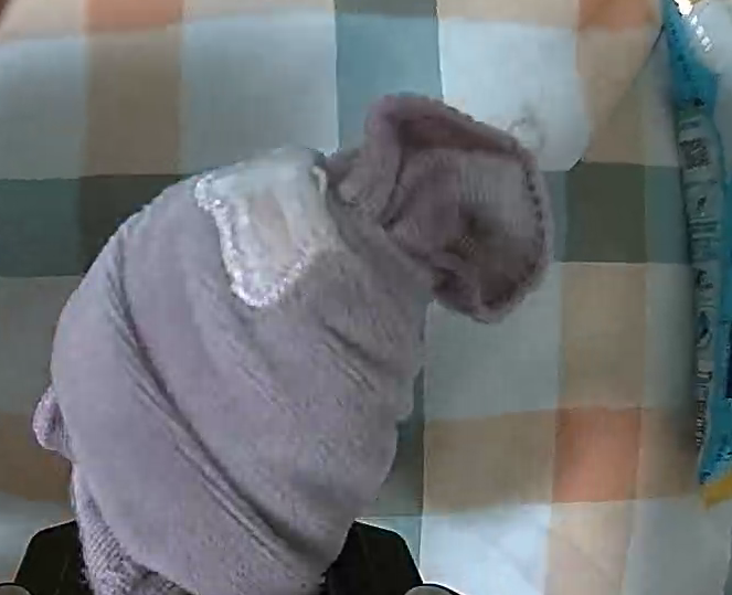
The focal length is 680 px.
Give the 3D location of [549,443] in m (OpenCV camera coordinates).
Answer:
(0.053, 0.040, 0.186)

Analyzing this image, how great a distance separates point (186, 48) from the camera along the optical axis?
170 millimetres

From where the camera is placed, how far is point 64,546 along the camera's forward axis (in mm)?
84

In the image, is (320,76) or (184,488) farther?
(320,76)

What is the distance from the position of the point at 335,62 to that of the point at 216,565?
0.13 meters

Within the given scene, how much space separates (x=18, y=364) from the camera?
17.4cm

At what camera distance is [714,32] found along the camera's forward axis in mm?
175

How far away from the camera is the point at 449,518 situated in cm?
18.6

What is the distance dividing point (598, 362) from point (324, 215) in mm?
127

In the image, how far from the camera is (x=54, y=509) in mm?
177

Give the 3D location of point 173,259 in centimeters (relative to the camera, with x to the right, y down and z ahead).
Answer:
(-2.3, -0.5, 8.1)

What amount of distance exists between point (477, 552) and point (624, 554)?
49mm

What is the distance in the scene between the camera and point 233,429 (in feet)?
0.26

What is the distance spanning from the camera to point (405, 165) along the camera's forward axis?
9.0 cm

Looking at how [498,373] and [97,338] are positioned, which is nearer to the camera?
[97,338]

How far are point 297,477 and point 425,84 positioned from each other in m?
0.12

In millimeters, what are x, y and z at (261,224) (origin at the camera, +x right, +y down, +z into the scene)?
(-12, -9, 81)

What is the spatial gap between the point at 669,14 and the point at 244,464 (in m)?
0.18

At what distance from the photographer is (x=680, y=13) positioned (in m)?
0.17

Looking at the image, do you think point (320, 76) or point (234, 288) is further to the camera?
point (320, 76)
